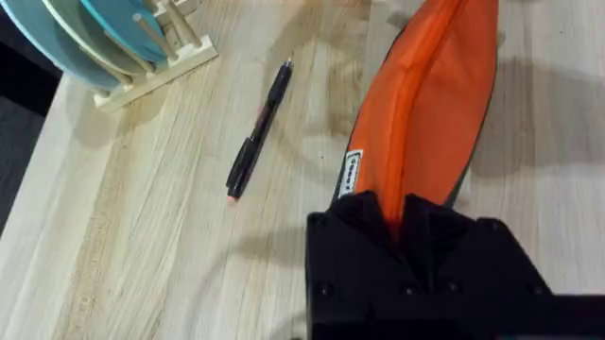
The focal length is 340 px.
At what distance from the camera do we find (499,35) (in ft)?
0.967

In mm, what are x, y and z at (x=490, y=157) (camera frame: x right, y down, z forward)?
(147, -12, 267)

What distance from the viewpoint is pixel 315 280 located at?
108 millimetres

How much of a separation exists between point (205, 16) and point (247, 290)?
274 millimetres

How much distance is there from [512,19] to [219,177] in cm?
28.8

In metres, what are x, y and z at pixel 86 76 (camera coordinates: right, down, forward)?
(-0.173, -0.078, 0.280)

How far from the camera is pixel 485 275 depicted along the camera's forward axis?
0.107m

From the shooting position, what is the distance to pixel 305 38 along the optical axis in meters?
0.327

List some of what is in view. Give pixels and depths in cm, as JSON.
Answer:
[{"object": "orange fabric", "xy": [430, 105], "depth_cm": 20.5}]

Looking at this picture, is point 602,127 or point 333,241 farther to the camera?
point 602,127

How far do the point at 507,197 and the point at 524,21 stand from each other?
158 millimetres

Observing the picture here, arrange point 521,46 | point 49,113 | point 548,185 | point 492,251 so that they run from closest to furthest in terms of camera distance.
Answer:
point 492,251
point 548,185
point 521,46
point 49,113

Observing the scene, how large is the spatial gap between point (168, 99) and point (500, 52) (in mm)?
301

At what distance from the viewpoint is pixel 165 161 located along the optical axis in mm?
314

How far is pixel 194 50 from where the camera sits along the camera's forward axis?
1.064 ft

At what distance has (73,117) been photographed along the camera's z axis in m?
0.347

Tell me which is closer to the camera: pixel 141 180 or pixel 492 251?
pixel 492 251

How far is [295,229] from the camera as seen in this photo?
0.904ft
